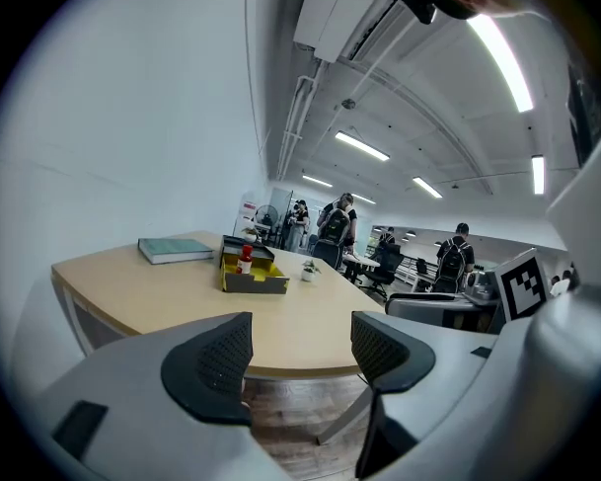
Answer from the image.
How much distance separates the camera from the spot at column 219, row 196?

Around 1.39 meters.

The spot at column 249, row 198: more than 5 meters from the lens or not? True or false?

False.

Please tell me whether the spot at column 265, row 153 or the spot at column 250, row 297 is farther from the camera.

The spot at column 265, row 153.

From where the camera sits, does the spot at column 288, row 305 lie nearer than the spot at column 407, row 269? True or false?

True.

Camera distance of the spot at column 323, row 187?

Around 5.36 meters.

